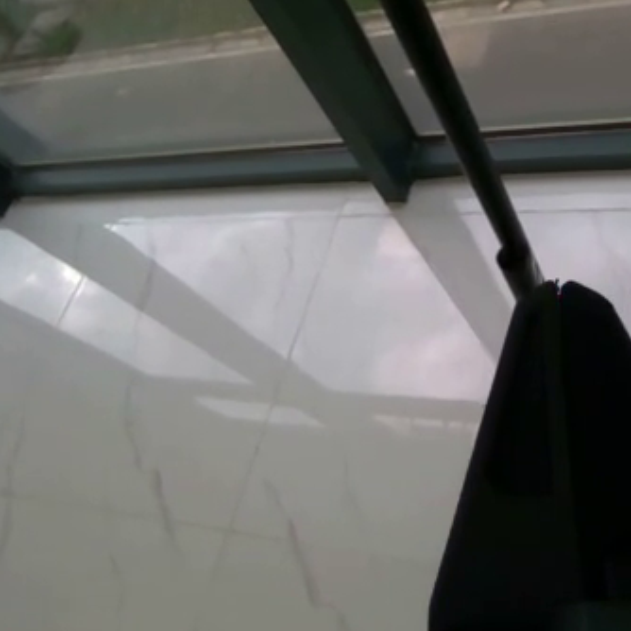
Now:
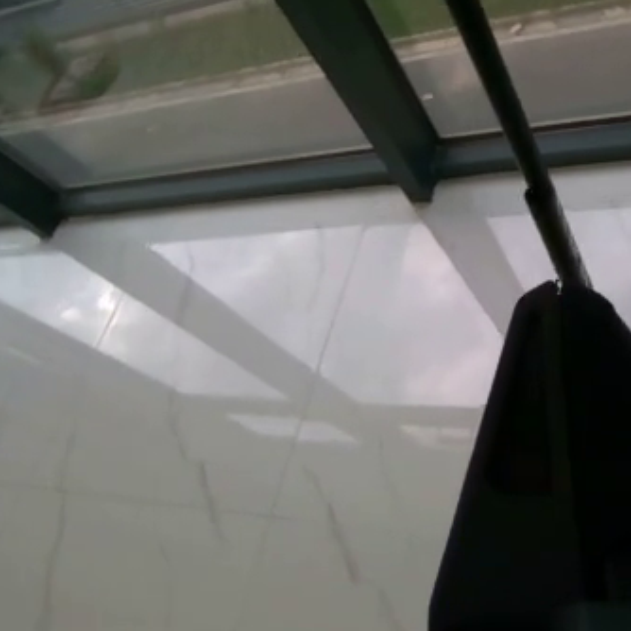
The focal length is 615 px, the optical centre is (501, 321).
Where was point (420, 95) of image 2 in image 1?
[395, 86]
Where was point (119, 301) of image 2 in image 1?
[78, 283]
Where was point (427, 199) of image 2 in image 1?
[402, 199]
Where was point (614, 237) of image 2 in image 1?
[593, 249]
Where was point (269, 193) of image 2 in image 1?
[236, 182]
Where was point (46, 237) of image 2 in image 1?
out of view
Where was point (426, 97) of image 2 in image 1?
[403, 90]
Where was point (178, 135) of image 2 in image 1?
[141, 114]
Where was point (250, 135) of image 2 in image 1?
[217, 119]
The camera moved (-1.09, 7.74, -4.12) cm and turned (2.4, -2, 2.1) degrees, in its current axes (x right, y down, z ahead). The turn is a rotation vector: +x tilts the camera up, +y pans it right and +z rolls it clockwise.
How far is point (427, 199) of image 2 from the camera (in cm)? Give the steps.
Same point in image 1: (402, 199)
Lens distortion: small
Without the rotation = (402, 199) rotated by (-2.4, 2, -2.1) degrees = (421, 229)
Disparity in y = 229 - 199 = 30 px
Pixels from centre = 229 - 321 = -92 px
Depth = (focal length * move down - pixels from centre * move ahead) / disparity = (615 * 7.74 - (-92) * (-4.12)) / 30 = (4760.1 - 379.04) / 30 = 4381.06 / 30 = 146.0 cm
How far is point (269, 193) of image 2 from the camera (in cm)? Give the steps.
Same point in image 1: (236, 182)
Lens distortion: small
Without the rotation = (236, 182) rotated by (-2.4, 2, -2.1) degrees = (259, 220)
Disparity in y = 220 - 193 = 27 px
Pixels from centre = 220 - 321 = -101 px
Depth = (focal length * move down - pixels from centre * move ahead) / disparity = (615 * 7.74 - (-101) * (-4.12)) / 27 = (4760.1 - 416.12) / 27 = 4343.98 / 27 = 160.9 cm
